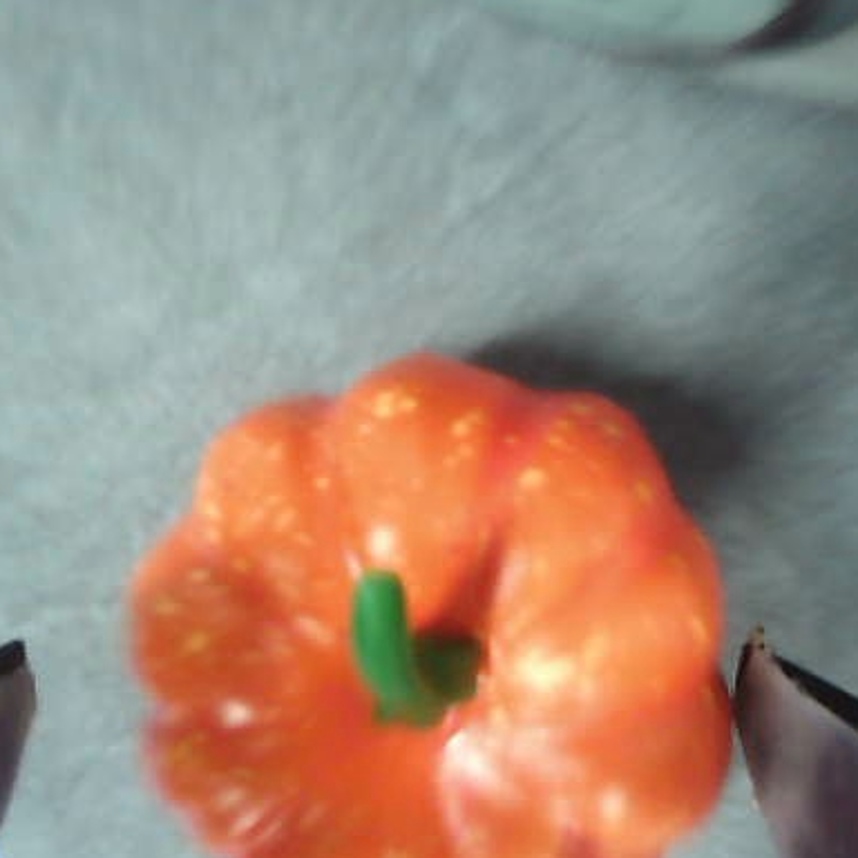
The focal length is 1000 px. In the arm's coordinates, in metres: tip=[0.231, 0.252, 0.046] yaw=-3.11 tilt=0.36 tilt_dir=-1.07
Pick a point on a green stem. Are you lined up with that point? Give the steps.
Green stem: at (398, 651)
Going straight down, the gripper lands at: (387, 669)
Gap right in the picture: about 0.005 m
Gap up in the picture: about 0.008 m
Picture right, in the arm's axes = (cos(yaw), sin(yaw)) = (cos(-3.11), sin(-3.11)) = (-1.000, -0.032)
Picture up, in the arm's axes = (-sin(yaw), cos(yaw)) = (0.032, -1.000)
Move = gap right * picture right + gap up * picture up = 0.005 * (-1.000, -0.032) + 0.008 * (0.032, -1.000) = (-0.005, -0.008) m
Target = tip + move = (0.231, 0.252) + (-0.005, -0.008) = (0.226, 0.244) m
Length of the move = sqrt((-0.005)^2 + (-0.008)^2) = 0.009 m
Lined up (within 0.02 m)? 0.009 < 0.02, so yes
